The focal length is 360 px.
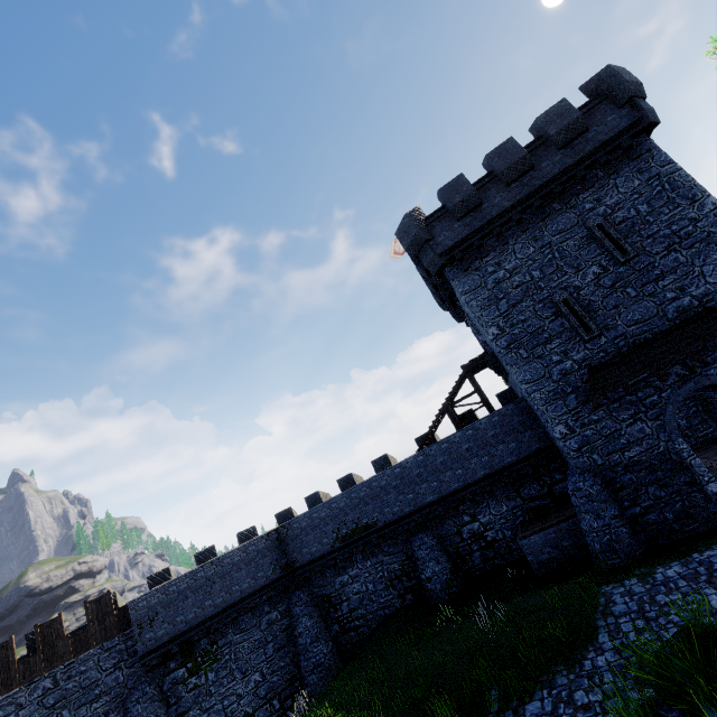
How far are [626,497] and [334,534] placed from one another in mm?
14538

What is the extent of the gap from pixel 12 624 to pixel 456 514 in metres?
108

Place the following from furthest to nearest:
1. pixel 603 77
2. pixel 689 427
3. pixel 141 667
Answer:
pixel 689 427 > pixel 141 667 > pixel 603 77

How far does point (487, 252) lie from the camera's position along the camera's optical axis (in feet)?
54.9

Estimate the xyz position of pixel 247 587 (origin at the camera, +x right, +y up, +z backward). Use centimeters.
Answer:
(-637, -1309, -2048)

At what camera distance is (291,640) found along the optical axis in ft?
66.7

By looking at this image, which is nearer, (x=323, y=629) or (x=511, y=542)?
(x=511, y=542)

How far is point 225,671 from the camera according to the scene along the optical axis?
61.9ft

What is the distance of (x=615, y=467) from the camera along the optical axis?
13.8 meters

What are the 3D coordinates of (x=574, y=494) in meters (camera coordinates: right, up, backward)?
(8.50, -5.37, -14.13)

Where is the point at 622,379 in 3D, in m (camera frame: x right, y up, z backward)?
(10.05, -0.79, -13.66)

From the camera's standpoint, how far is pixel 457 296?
19062 mm

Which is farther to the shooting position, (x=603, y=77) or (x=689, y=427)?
(x=689, y=427)

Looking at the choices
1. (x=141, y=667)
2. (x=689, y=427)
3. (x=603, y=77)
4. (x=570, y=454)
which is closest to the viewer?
(x=570, y=454)

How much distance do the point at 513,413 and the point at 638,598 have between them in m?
8.99

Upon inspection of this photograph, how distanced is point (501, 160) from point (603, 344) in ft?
30.5

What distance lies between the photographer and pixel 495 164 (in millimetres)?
16422

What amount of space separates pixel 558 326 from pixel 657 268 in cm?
416

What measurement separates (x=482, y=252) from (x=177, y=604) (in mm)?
24023

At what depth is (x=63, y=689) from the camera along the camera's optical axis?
1688 cm

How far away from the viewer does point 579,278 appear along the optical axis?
15.3 metres

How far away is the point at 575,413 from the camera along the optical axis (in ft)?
47.8
